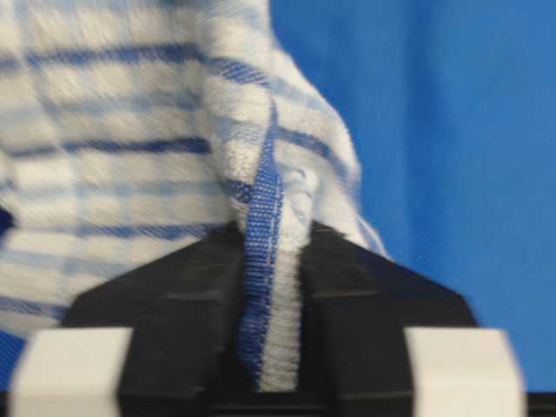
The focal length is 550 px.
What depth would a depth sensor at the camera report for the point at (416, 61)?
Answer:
7.5in
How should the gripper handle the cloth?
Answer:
Pinch a fold firmly and lift slowly so the fabric doesn't slip out.
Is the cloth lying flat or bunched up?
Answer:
It is bunched up into a fold between the gripper's fingers.
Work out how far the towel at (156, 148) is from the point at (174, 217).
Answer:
0.9in
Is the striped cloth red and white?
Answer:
No, it's blue and white.
